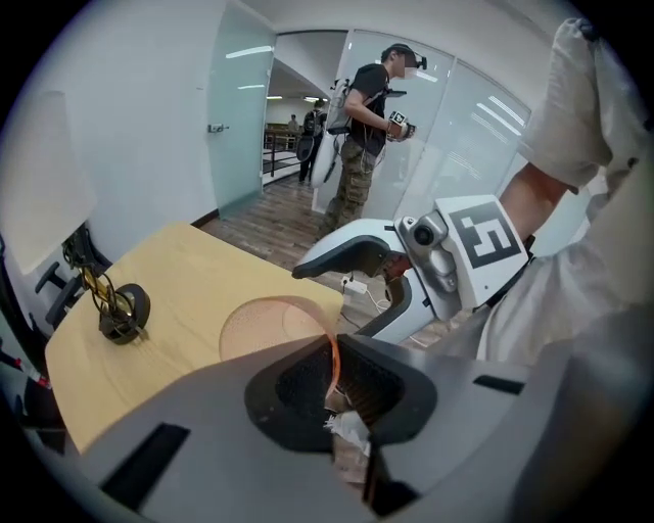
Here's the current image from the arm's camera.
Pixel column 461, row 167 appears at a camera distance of one hundred twenty-five centimetres.
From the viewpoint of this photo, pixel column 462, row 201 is ten centimetres away.
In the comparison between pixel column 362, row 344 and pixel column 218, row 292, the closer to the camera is pixel column 362, row 344.
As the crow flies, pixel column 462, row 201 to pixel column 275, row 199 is two hundred thirty-five centimetres.
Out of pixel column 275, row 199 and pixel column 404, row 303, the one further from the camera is pixel column 275, row 199.
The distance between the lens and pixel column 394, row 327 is eleven centimetres.
